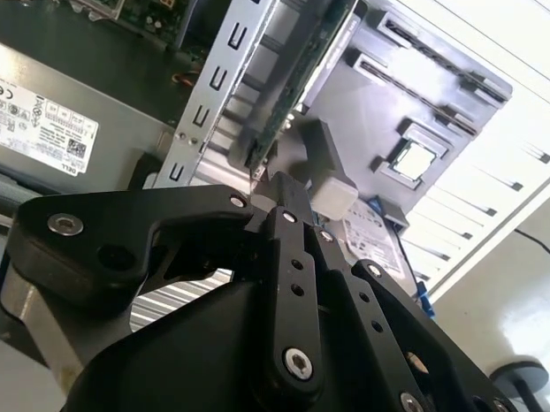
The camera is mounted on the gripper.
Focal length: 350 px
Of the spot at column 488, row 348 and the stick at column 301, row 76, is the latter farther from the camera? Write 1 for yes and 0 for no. 0
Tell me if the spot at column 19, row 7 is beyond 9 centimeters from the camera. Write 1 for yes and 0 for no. 1
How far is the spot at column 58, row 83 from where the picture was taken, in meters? 0.190 meters.
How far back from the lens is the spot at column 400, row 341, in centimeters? 9.8 centimeters.
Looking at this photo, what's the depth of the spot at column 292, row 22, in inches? 12.2 inches.
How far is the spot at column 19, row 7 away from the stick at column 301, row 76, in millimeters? 197 millimeters.
